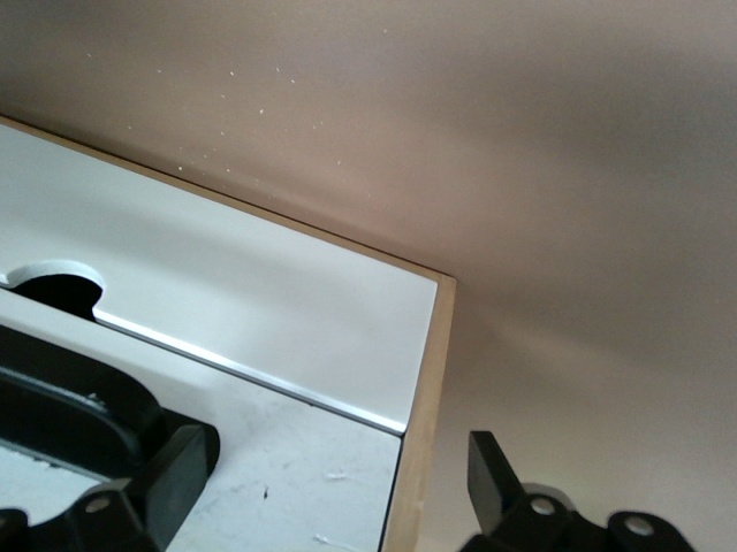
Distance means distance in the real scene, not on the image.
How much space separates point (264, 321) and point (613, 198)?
175 mm

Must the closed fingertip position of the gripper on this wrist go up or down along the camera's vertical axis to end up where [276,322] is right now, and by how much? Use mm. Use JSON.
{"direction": "up", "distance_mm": 40}

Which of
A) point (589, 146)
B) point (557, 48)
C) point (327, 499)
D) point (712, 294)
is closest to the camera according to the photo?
point (327, 499)

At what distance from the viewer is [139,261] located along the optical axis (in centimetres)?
20.5

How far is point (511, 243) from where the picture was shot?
240 millimetres

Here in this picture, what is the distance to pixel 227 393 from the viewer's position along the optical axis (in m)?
0.174

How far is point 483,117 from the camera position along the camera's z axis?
20.5cm

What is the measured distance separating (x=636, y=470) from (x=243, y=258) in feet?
1.055

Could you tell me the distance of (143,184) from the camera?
24.0 centimetres

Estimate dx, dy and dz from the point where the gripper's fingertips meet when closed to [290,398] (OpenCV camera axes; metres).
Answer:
(-0.022, -0.011, 0.016)

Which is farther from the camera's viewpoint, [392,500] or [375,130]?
[375,130]

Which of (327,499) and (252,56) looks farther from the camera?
(252,56)

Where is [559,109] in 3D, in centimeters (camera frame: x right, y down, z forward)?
(8.3, -7.4, 19.5)

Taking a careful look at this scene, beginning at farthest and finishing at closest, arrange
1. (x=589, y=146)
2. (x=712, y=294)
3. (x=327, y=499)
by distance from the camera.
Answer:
(x=712, y=294), (x=589, y=146), (x=327, y=499)

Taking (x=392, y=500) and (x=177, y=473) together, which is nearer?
(x=177, y=473)

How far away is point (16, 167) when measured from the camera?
0.224 meters

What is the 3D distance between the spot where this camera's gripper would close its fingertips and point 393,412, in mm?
30

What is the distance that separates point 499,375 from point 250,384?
0.603 ft

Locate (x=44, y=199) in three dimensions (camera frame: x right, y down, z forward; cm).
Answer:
(-15.9, -3.8, 21.5)

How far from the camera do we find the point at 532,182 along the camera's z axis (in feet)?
0.713

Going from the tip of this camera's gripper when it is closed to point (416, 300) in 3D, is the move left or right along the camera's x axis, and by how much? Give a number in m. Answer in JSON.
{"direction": "right", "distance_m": 0.034}

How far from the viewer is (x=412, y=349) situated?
21.1 cm

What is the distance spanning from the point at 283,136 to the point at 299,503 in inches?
6.82

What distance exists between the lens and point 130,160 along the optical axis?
0.267m

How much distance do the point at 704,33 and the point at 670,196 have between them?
0.068 meters

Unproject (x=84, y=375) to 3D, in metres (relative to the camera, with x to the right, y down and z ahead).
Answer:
(-0.091, 0.031, 0.140)

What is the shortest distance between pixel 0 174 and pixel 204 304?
12.8cm
